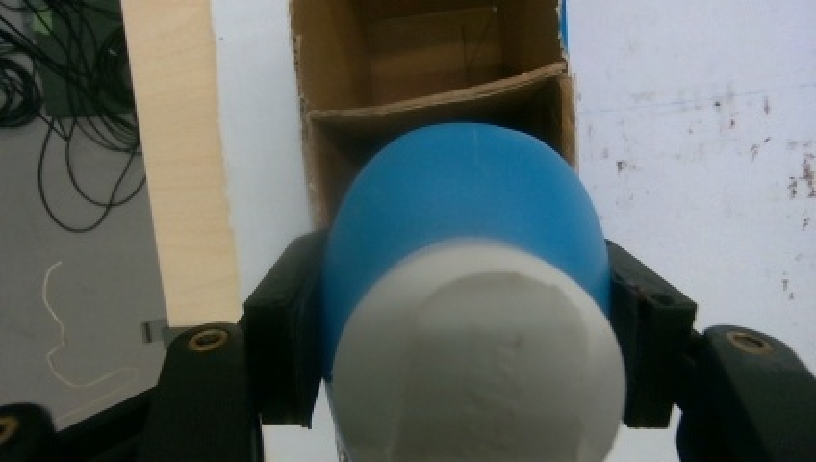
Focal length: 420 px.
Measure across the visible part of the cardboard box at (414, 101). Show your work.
Physical size ≈ 9.4 cm
Edges: (302, 113), (570, 85)
Size in pixels = sqrt((570 - 302)^2 + (113 - 85)^2) = 269 px
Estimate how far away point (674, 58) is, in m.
0.29
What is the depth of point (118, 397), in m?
1.10
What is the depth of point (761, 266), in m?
0.30
